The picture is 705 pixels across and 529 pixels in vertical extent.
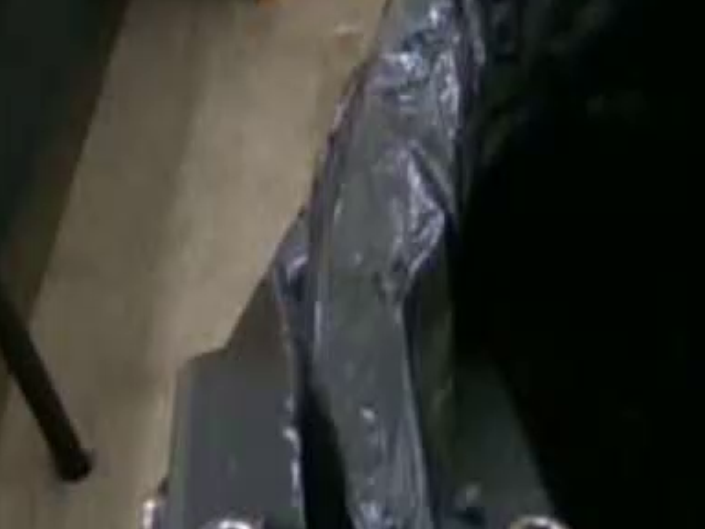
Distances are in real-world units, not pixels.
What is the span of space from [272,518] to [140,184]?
0.980 metres

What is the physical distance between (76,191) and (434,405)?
1.028 m

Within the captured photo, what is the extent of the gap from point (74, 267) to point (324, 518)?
0.925 m

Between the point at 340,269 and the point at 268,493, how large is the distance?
2.2cm

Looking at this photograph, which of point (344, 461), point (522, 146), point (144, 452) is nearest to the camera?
point (344, 461)

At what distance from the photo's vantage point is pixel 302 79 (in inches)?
42.84

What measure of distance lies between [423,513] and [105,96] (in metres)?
1.165

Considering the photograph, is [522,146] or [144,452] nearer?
[522,146]

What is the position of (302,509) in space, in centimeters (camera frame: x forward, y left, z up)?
(9.5, 0.6, -2.0)

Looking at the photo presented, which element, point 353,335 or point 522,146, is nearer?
point 353,335

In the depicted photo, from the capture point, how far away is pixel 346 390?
99 millimetres

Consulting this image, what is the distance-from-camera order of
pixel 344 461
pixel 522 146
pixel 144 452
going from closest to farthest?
pixel 344 461 < pixel 522 146 < pixel 144 452

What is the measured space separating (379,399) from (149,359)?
0.780 meters

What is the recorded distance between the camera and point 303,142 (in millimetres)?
1005

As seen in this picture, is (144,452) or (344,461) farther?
(144,452)

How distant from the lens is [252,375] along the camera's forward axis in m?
0.113

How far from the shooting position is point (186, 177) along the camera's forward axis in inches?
40.34

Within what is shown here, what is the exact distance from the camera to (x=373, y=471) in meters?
0.094

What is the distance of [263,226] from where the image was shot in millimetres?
930

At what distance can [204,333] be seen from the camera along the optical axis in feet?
2.801

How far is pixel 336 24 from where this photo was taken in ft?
3.757

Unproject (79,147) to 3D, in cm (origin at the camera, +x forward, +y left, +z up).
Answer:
(112.7, 34.9, 11.2)

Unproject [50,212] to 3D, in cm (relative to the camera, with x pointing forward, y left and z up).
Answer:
(105.3, 36.3, 4.8)
